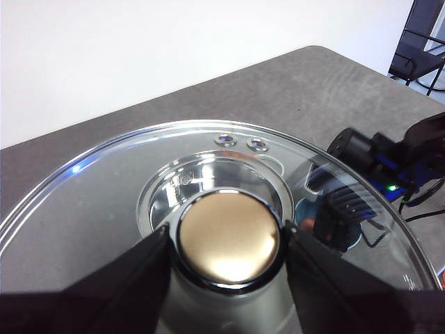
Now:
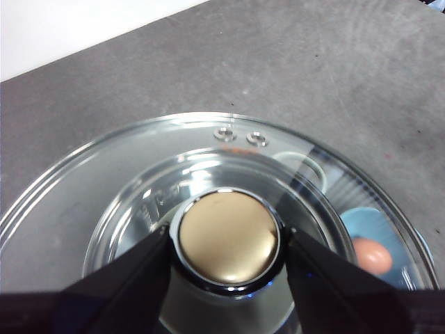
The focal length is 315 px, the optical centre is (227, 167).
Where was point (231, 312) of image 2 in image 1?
moved
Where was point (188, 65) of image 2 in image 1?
[206, 114]
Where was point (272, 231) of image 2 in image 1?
moved
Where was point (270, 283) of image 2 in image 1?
moved
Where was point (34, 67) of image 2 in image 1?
[100, 115]
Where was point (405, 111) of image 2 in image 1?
hidden
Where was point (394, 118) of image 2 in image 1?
hidden
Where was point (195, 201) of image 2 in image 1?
moved
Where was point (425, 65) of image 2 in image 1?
[381, 116]
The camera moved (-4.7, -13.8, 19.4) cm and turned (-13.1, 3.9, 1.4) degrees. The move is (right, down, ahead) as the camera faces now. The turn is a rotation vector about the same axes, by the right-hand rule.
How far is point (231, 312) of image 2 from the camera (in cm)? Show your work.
Match in image 1: it moved, so can't triangulate
Depth by eye ≈ 12.4 cm
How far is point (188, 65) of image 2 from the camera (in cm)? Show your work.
Match in image 1: (206, 114)
Lens distortion: small
Without the rotation = (206, 114) rotated by (13.1, -3.9, -1.4) degrees = (180, 36)
Shift in y = 36 - 65 = -29 px
Pixels from centre = 36 - 167 = -131 px
Depth = (focal length * move down - pixels from centre * move ahead) / shift = (315 * (-13.8) - (-131) * 19.4) / (-29) = (-4347 - (-2541.4)) / (-29) = -1805.6 / (-29) = 62.3 cm
